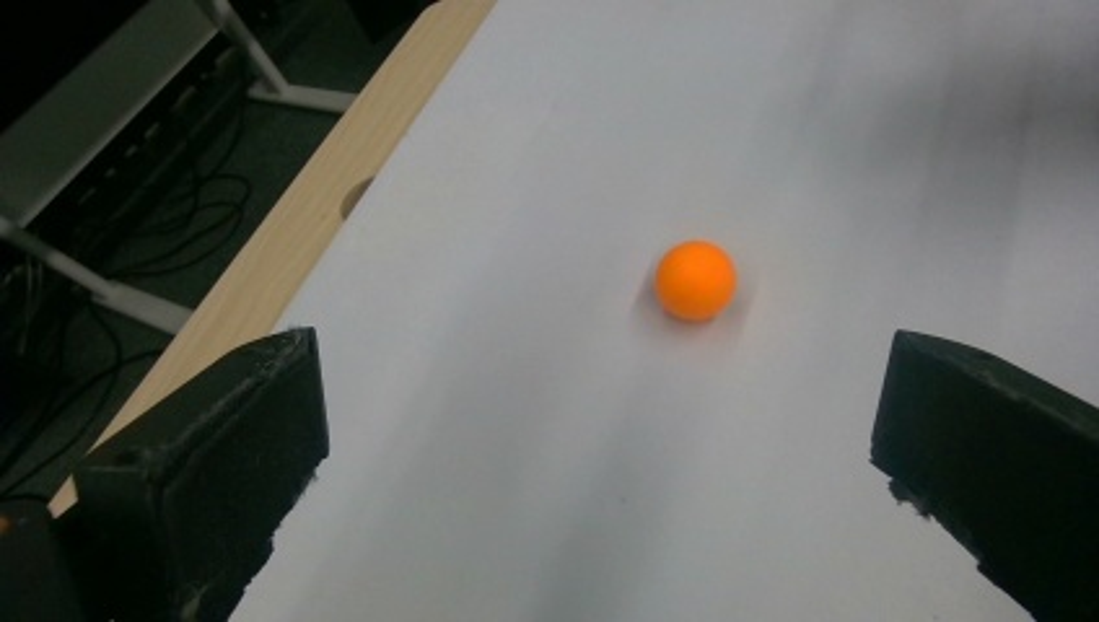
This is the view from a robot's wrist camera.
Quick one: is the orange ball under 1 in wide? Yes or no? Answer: No.
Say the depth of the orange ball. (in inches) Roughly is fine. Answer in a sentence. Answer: The photo places the orange ball at a depth of 11 in.
